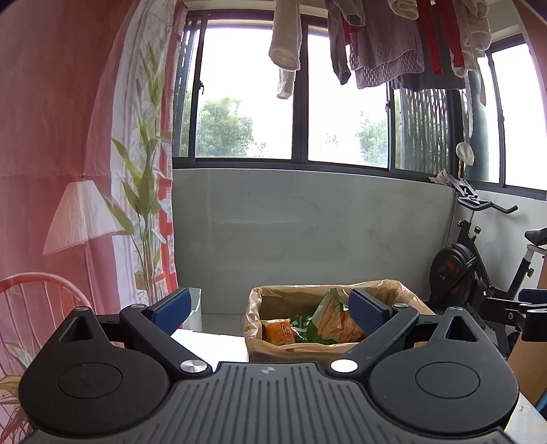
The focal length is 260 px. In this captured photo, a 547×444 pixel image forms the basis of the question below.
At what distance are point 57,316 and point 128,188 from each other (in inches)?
14.45

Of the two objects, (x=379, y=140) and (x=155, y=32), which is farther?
(x=379, y=140)

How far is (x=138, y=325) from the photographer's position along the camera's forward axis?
7.8cm

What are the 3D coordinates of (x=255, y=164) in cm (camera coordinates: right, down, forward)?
(-8.2, -44.0, 163.1)

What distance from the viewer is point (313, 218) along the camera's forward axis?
1.632 metres

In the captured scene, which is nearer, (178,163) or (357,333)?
(357,333)

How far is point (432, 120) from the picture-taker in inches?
70.18

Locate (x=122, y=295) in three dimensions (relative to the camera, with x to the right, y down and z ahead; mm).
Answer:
(-366, 162, 550)

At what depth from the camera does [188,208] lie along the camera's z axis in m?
1.539

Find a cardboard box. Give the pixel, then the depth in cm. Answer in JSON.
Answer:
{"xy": [308, 348], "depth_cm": 29.1}

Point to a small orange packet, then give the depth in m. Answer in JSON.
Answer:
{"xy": [279, 331], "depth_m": 0.389}

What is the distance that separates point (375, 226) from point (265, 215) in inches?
30.79

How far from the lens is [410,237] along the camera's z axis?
1738mm

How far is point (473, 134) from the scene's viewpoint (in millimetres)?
1555

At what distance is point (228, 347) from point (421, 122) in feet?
7.282

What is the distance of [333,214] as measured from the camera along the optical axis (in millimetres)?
1644

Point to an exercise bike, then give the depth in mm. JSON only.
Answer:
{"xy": [479, 263], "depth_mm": 1220}

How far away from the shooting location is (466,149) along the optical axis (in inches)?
61.16

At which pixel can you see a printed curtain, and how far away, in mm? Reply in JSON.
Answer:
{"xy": [68, 171], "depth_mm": 344}

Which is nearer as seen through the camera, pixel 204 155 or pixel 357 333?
pixel 357 333

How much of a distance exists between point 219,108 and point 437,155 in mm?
1843
